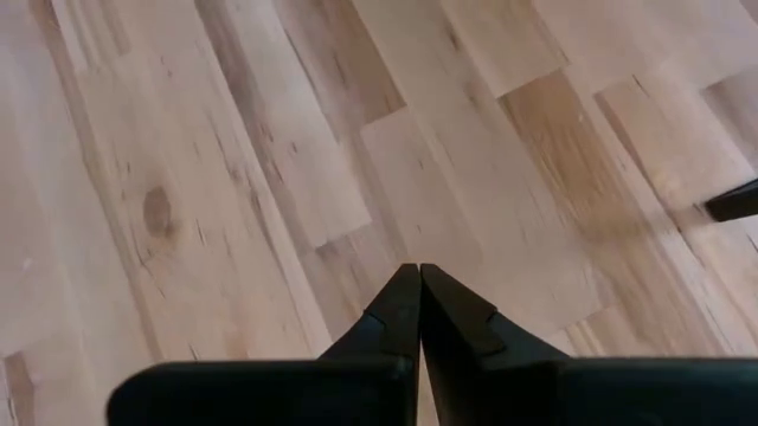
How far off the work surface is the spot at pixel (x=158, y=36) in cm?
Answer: 0.0 centimeters.
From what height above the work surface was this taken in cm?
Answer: 19.7 centimeters.
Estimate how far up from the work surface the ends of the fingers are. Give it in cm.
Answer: 8.6 centimeters.
